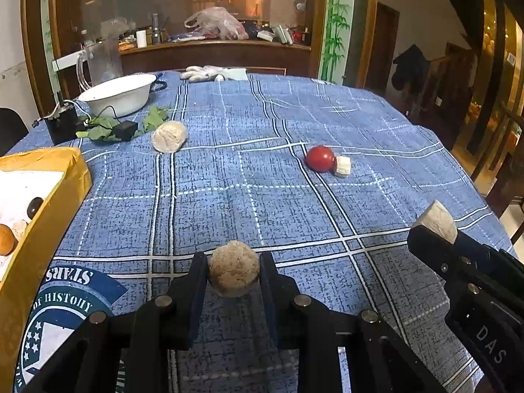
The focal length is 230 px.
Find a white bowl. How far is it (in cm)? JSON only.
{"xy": [118, 95], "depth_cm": 28.2}
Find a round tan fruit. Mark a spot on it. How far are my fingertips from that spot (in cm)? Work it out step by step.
Where the fingertips would meet: at (232, 258), depth ≈ 13.1 cm
Round tan fruit: at (234, 273), depth ≈ 10.3 cm
Forward = object depth - fingertip depth = 10.3 - 13.1 = -2.8 cm
Right of the fingertips ≈ 0.1 cm
Down from the fingertips ≈ 0.0 cm
Distance = √(forward² + right² + down²) = √((-2.8)² + 0.1² + 0.0²) = 2.8 cm
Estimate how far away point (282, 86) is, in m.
0.439
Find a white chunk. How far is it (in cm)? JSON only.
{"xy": [343, 165], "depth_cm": 20.9}
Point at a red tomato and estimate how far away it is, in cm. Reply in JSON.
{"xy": [321, 158], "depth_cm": 21.6}
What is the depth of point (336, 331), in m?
0.062
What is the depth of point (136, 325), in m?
0.061
